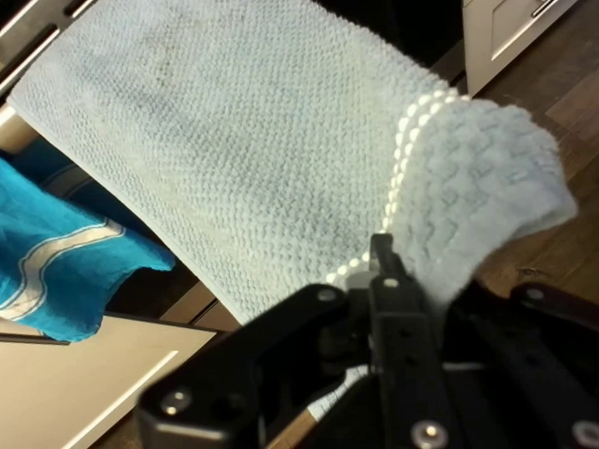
If I'm looking through this camera, how far away is the bright blue cloth located at (29, 231)? About 47.3 cm.
If I'm looking through this camera, how far away is the point at (422, 427)? About 7.1 cm.
If I'm looking through this camera, how far away is the point at (70, 243)? About 52.0 cm.
If I'm looking through this camera, how far away is the point at (188, 298)? About 85.3 cm.
If I'm looking through this camera, how far away is the point at (326, 418)? About 8.6 cm.
If I'm looking through this camera, how far away is the point at (165, 253)? About 61.9 cm.
Along the viewing direction, how far away is the point at (0, 414)? That's 74.8 cm.
the camera and the point at (47, 406) less than 60 cm apart? Yes or no? no
